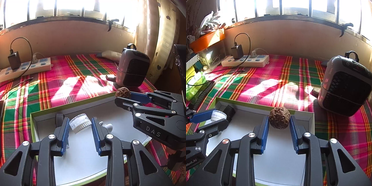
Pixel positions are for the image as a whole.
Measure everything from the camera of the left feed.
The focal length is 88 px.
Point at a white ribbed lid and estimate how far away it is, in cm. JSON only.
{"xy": [80, 124], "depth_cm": 10.3}
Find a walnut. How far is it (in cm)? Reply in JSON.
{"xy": [122, 92], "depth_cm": 14.8}
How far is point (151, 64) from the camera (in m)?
0.585
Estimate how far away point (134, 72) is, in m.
0.227
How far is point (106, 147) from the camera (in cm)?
6.7
